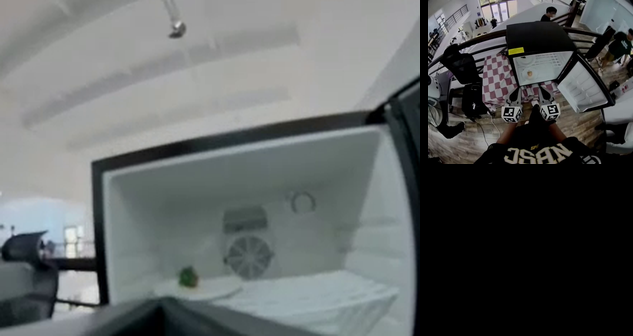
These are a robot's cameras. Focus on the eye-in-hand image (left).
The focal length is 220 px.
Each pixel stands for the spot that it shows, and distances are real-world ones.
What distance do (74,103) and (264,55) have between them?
10.323ft

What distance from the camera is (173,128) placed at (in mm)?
4174

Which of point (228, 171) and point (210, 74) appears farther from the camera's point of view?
point (210, 74)

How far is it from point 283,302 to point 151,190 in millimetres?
247

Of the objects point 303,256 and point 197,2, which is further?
point 197,2

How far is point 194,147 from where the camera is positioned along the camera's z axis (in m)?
0.261

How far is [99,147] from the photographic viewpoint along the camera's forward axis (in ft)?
13.101

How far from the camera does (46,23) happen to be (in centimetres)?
173.9

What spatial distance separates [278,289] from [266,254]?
0.315 ft

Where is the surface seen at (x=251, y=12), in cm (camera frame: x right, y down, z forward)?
(60.7, -199.7, 258.2)

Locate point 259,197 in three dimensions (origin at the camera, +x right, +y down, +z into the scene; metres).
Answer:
(0.103, 0.058, 0.443)

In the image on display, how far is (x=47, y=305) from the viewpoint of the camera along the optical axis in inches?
20.24

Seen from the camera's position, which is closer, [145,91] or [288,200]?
[288,200]

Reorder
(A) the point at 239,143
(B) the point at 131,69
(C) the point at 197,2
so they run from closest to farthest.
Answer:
1. (A) the point at 239,143
2. (C) the point at 197,2
3. (B) the point at 131,69

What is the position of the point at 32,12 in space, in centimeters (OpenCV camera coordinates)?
(-173.9, -174.9, 156.5)

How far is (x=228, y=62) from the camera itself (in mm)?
3263

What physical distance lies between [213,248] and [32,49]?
2990 mm

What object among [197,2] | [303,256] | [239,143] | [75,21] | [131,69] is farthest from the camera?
[131,69]

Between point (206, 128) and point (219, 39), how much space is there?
1.617 meters

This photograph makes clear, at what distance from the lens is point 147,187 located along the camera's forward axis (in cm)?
30.7

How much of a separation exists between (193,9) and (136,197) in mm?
2895

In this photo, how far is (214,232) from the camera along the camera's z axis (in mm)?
431

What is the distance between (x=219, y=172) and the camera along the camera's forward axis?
300 mm
